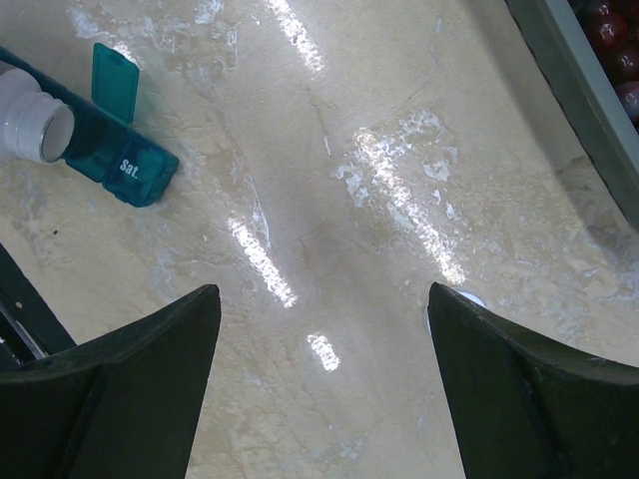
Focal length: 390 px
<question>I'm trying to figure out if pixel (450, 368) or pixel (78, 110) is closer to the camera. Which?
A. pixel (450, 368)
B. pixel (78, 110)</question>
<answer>A</answer>
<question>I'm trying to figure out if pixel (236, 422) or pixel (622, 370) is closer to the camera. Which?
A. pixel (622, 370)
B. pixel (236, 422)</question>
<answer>A</answer>
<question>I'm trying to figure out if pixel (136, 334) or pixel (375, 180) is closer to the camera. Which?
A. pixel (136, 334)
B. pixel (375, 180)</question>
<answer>A</answer>
